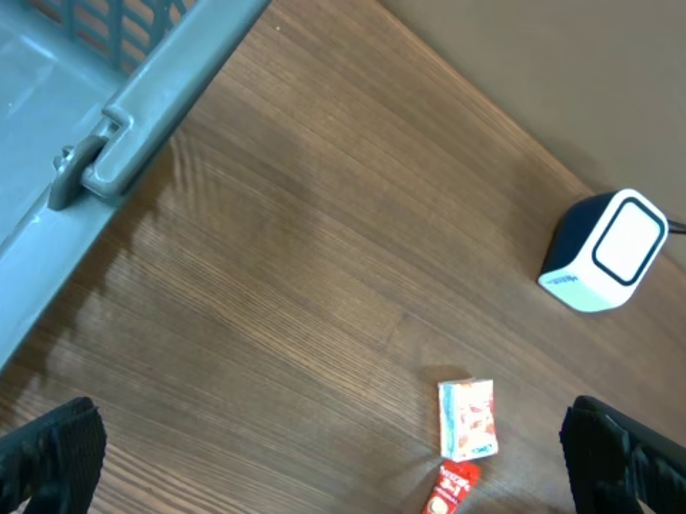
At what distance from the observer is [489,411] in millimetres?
451

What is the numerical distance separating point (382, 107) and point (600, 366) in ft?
1.312

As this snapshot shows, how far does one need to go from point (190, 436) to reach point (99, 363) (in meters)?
0.092

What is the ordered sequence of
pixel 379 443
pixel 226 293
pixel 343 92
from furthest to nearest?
pixel 343 92 > pixel 379 443 > pixel 226 293

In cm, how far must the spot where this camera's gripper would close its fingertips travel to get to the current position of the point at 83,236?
16.6

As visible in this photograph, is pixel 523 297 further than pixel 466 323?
Yes

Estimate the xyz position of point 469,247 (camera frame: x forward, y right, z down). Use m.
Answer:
(0.506, 0.137, -0.010)

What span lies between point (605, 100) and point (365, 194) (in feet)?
0.898

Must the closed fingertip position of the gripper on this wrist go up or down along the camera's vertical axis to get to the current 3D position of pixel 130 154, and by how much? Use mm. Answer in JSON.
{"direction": "up", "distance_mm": 77}

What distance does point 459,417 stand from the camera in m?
0.439

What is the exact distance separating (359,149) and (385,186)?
0.046m

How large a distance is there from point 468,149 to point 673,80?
0.198m

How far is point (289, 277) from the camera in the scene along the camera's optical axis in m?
0.423

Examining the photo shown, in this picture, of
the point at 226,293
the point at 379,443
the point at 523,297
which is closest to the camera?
the point at 226,293

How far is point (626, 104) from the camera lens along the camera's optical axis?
0.480 m

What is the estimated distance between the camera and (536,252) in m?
0.543

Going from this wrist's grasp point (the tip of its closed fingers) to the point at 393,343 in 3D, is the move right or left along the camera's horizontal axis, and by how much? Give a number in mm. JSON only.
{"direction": "right", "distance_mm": 52}

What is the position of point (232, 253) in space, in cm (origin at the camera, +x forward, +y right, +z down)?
(40.5, -9.7, -0.3)

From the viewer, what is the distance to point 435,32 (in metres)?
0.512

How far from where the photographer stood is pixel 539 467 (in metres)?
0.500

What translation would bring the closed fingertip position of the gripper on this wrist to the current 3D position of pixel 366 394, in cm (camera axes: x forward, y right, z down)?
(34.0, 2.4, 9.5)

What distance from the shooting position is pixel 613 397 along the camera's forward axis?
1.831 feet

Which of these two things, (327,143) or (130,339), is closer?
(130,339)

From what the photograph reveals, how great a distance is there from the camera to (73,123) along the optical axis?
0.371 m

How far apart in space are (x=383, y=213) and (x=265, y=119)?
0.483ft

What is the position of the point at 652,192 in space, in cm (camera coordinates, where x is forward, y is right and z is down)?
(56.0, 37.3, -7.9)

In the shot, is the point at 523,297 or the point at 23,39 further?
the point at 523,297
